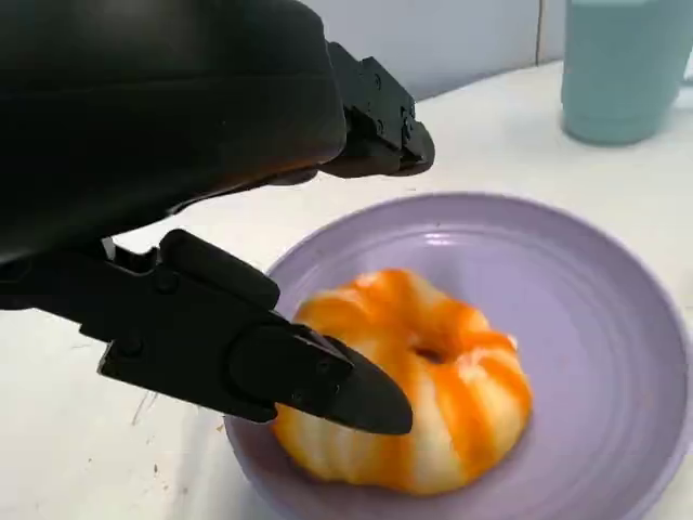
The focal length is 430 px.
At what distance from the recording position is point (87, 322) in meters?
0.079

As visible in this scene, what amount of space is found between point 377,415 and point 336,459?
0.053 meters

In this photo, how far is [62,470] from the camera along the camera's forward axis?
8.42 inches

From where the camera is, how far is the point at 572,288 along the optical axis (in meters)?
0.215

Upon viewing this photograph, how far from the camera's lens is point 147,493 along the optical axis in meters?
0.196

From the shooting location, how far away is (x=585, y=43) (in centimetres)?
28.0

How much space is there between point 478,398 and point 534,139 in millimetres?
257

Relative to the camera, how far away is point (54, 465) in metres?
0.217

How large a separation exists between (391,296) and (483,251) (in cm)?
8.2

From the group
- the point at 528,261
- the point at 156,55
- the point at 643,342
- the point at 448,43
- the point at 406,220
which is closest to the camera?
the point at 156,55

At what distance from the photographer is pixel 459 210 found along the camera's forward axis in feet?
0.856

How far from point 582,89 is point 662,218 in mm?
112

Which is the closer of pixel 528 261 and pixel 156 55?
pixel 156 55

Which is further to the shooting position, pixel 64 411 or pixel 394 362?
pixel 64 411

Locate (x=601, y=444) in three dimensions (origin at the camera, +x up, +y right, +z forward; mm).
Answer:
(-71, 96, 162)

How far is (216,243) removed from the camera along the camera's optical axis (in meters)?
0.330

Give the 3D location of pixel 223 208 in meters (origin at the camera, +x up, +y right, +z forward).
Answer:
(0.046, -0.110, 0.364)

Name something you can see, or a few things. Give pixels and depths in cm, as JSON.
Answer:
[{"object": "lilac plate", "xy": [584, 303], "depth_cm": 20.7}, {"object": "pale teal mug", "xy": [623, 65], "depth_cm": 27.3}, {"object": "orange-and-white striped bread", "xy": [433, 378], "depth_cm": 16.3}]
